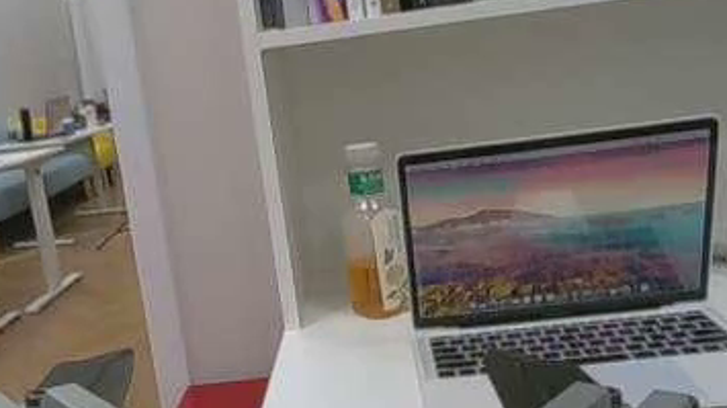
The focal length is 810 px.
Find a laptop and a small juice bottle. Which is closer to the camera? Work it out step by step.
Laptop: at (562, 247), depth: about 78.1 cm
Small juice bottle: at (375, 247), depth: about 89.6 cm
Depths: 78.1 < 89.6
Answer: laptop
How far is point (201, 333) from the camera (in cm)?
118.8
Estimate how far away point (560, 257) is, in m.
0.787
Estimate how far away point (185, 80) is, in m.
1.125
